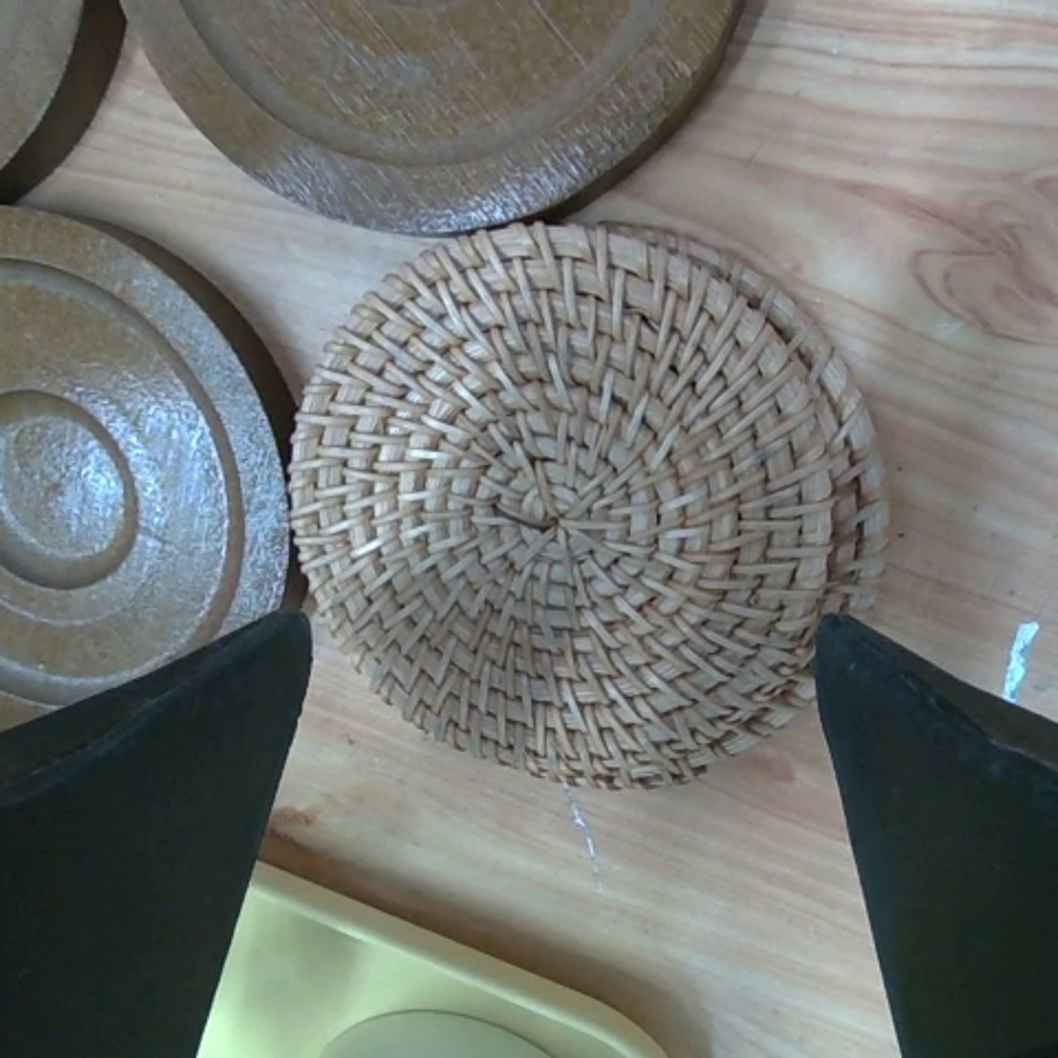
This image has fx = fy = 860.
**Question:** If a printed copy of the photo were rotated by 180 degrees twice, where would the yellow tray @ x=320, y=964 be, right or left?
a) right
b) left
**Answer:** b)

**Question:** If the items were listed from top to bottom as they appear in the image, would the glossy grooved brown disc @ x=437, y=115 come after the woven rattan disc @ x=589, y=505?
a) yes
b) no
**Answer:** b)

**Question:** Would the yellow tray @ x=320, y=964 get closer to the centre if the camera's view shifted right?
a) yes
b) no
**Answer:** b)

